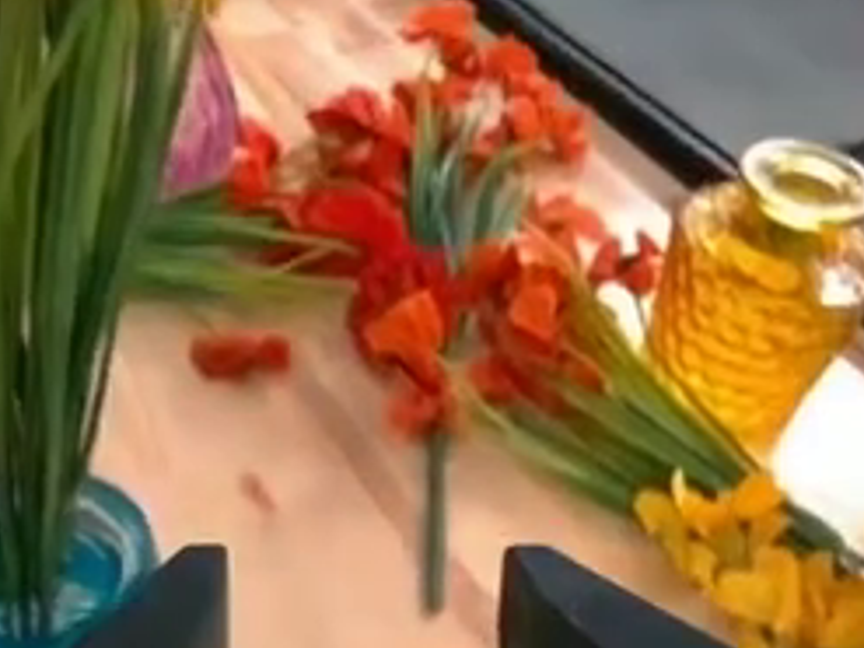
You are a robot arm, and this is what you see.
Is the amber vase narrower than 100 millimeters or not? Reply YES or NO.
YES
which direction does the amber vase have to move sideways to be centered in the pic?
Left
